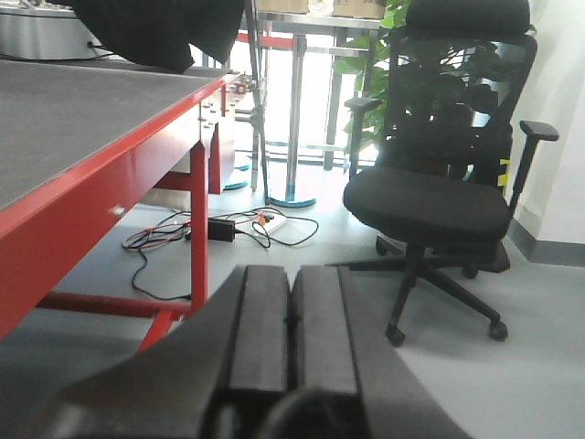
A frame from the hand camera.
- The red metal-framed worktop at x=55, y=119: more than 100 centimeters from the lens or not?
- No
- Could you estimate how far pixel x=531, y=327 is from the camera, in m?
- 1.541 meters
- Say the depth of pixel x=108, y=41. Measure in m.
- 1.328 meters
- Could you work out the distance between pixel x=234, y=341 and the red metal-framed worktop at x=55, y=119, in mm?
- 808 millimeters
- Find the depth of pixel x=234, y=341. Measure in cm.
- 8.5 centimeters
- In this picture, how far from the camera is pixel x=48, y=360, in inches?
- 50.4 inches
